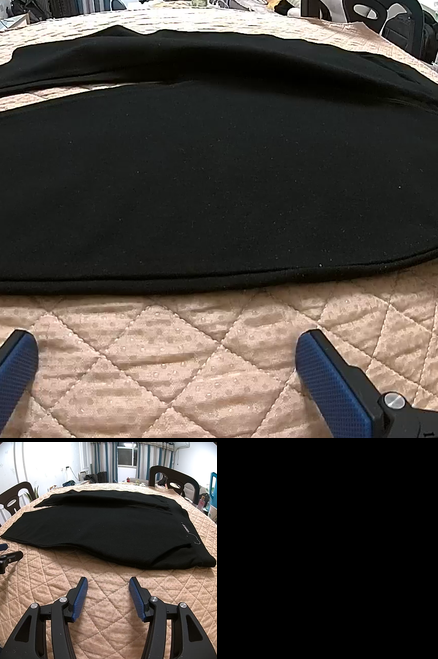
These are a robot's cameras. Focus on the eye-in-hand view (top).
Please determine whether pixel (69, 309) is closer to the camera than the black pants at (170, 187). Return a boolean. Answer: true
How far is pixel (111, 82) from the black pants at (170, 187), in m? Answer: The distance is about 0.141 metres.
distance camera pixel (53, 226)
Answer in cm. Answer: That's 12.9 centimetres.
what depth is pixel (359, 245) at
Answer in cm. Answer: Somewhere near 14.5 centimetres.
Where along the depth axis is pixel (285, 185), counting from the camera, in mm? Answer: About 164 millimetres.
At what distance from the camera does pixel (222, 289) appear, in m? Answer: I'd say 0.124 metres.
